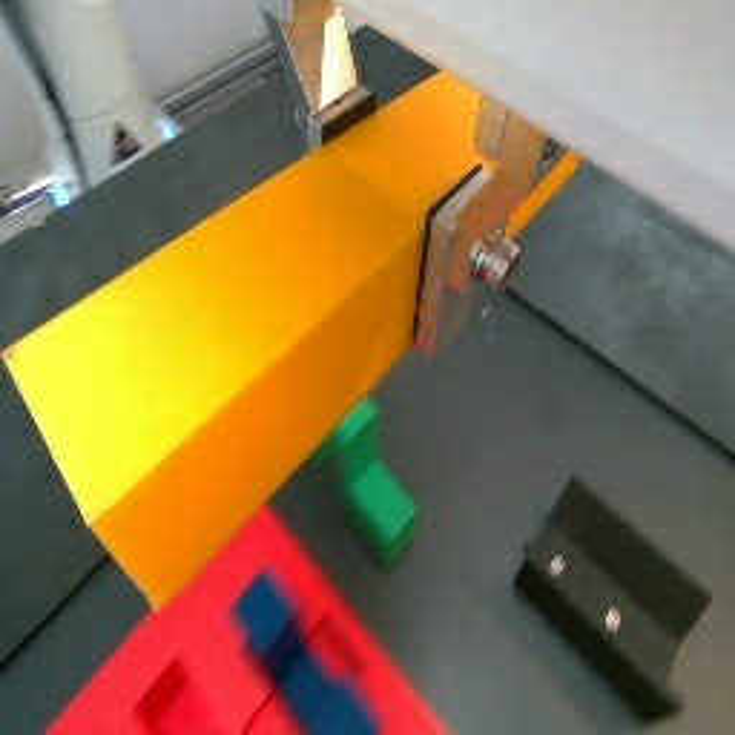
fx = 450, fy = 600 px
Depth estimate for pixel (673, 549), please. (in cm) 40.3
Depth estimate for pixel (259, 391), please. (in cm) 9.8
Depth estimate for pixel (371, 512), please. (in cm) 37.5
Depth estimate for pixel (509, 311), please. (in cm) 54.4
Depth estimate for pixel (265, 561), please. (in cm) 34.4
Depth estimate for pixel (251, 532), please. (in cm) 35.4
